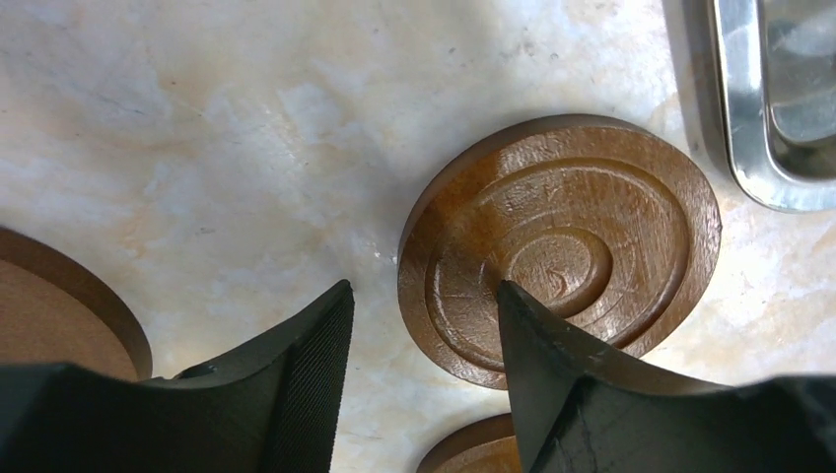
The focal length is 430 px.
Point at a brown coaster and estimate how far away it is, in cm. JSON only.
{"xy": [570, 209], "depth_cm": 13.3}
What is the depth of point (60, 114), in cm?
11.7
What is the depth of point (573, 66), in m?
0.119
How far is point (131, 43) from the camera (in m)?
0.109
